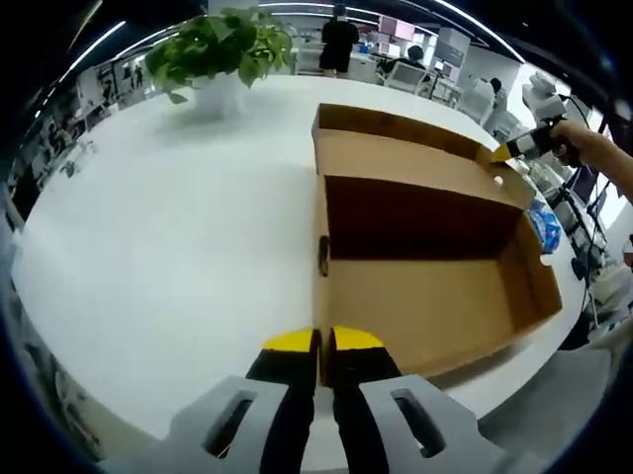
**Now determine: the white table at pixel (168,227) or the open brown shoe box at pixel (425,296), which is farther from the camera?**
The white table.

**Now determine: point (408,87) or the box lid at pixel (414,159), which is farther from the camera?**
Point (408,87).

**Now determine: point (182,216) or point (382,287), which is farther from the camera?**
Point (182,216).

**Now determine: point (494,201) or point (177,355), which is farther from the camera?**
Point (494,201).

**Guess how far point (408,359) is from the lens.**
Approximately 149 millimeters.

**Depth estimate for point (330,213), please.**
Approximately 190 millimeters.

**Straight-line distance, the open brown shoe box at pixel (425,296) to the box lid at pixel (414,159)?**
Approximately 160 millimeters.

